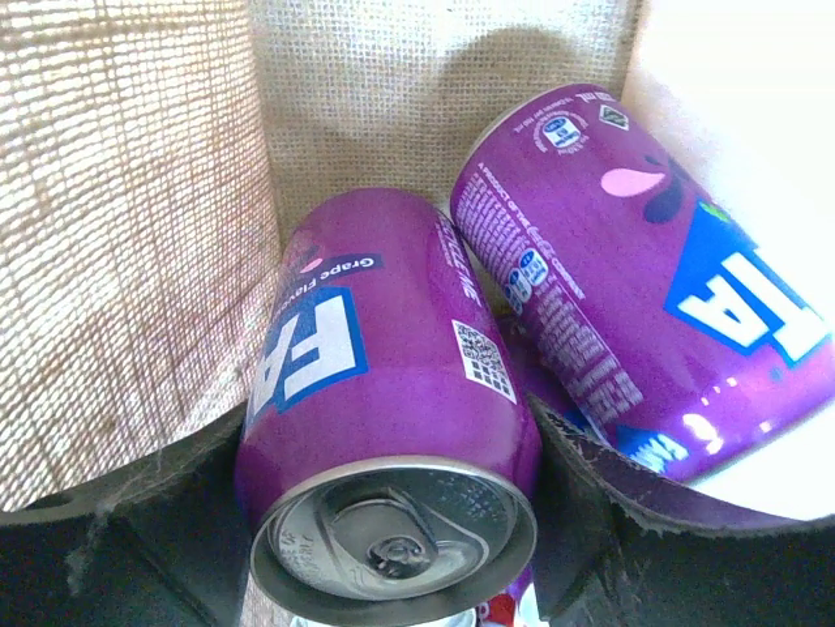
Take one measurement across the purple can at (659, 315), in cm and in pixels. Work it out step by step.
Actual span ~ 10.7 cm
Endpoints: (497, 123), (765, 440)
Apparent span = sqrt((765 - 497)**2 + (440 - 123)**2) = 415 px
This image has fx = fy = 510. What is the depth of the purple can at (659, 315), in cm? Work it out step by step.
Depth = focal length * actual span / apparent span = 510 * 10.7 / 415 = 13.1 cm
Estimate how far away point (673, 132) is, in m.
0.159
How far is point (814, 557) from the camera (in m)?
0.041
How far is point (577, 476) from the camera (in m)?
0.090
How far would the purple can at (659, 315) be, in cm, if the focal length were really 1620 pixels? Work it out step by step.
Depth = focal length * actual span / apparent span = 1620 * 10.7 / 415 = 41.8 cm
